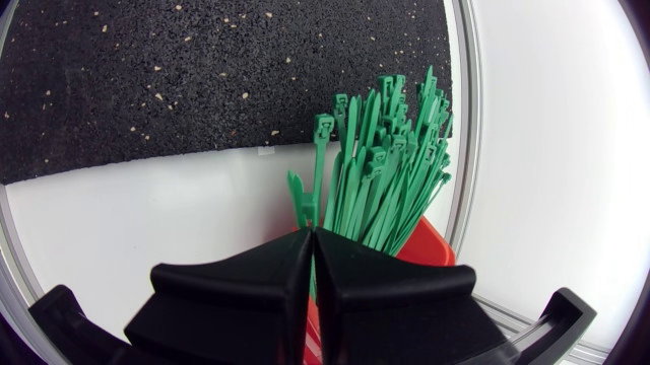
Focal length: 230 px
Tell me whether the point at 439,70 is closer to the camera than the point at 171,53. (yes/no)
No
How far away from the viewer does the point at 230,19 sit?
13.8 centimeters
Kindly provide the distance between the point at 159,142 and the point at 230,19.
10.4 centimeters
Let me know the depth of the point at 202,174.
16.4 centimeters
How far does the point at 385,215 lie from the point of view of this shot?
15.6 centimeters
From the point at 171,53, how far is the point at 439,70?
34.1 centimeters
